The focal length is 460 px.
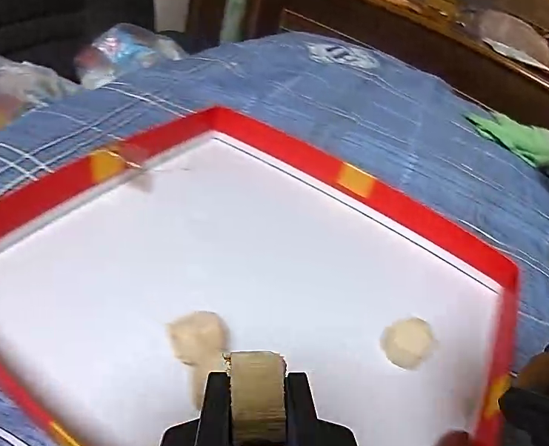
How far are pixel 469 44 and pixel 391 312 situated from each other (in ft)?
2.672

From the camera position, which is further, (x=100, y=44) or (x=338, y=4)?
(x=338, y=4)

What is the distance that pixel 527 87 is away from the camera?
31.68 inches

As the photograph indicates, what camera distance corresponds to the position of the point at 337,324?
0.775ft

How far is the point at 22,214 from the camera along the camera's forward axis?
0.722 ft

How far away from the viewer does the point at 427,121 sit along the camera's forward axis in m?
0.561

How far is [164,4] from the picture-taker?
1.471m

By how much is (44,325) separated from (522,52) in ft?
3.737

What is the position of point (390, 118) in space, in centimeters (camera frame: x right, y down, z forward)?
(14.0, -12.8, 52.9)

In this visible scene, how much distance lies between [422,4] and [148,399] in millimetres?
1073

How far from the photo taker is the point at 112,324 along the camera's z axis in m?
0.198

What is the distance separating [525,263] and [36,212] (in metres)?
0.371

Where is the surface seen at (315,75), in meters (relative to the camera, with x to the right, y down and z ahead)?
(0.054, -0.192, 0.573)

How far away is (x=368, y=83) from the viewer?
605 millimetres

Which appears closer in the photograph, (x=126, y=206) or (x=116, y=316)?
(x=116, y=316)

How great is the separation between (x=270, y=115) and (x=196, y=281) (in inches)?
8.76

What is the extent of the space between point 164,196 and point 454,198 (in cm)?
26.4

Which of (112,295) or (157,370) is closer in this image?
(157,370)

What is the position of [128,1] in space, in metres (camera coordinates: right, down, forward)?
(-0.402, -0.642, 1.149)

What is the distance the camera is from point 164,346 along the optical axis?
0.196 metres

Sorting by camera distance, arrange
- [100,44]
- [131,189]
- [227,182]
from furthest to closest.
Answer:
1. [100,44]
2. [227,182]
3. [131,189]

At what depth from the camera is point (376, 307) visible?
0.840 feet

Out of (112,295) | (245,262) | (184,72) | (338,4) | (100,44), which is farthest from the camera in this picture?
(338,4)
